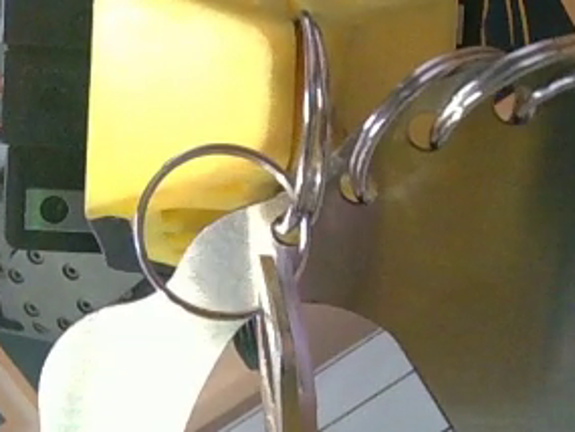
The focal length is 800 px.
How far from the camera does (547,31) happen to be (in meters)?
0.79

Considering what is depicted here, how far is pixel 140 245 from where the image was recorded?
4.39 inches

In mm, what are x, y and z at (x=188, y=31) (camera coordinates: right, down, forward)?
(-12, -22, 94)

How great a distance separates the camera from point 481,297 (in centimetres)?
9.9

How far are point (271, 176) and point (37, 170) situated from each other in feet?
0.30

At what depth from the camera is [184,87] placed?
0.10 m

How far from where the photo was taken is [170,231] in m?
0.11

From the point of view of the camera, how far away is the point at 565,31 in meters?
0.79

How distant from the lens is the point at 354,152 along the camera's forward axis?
91 millimetres

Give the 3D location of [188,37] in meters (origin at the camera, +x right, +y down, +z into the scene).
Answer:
(-0.012, -0.021, 0.094)

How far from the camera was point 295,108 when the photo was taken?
89mm

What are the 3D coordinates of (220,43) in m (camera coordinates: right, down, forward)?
(-0.008, -0.020, 0.092)

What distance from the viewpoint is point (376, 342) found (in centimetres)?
75.6

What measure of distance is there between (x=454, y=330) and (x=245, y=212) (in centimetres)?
3.0
